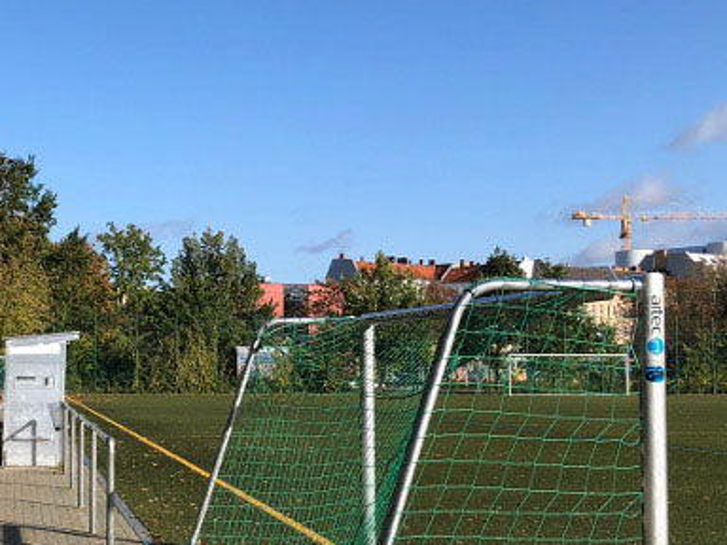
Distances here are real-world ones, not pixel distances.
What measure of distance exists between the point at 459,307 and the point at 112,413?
28495 mm

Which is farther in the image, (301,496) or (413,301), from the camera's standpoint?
(413,301)

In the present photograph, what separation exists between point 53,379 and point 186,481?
2750 mm

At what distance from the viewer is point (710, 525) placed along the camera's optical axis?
36.9 feet

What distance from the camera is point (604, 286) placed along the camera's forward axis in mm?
5423

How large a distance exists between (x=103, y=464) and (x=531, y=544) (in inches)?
356

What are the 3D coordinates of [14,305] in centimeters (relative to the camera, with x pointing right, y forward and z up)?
(-1235, 4171, -115)

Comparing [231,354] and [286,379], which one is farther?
[231,354]

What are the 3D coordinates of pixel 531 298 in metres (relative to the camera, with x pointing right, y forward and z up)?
(0.78, 5.79, -0.12)

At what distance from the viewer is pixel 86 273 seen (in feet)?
251

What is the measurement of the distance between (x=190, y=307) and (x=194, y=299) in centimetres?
547

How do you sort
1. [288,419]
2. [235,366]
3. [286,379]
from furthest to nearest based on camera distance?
[235,366] > [288,419] > [286,379]

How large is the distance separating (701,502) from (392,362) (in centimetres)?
411

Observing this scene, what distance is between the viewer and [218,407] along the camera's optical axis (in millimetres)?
36295

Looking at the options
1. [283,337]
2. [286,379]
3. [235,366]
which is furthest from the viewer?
[235,366]

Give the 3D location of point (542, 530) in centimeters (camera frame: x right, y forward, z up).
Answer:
(159, 1095, -233)

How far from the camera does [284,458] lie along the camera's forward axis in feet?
53.4

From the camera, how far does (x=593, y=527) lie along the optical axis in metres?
11.2

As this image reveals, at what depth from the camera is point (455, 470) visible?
16648 millimetres

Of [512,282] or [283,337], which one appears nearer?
[512,282]

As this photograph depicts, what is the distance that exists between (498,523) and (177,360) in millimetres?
36861

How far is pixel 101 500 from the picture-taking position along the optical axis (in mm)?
12383

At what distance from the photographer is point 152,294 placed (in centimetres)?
7327
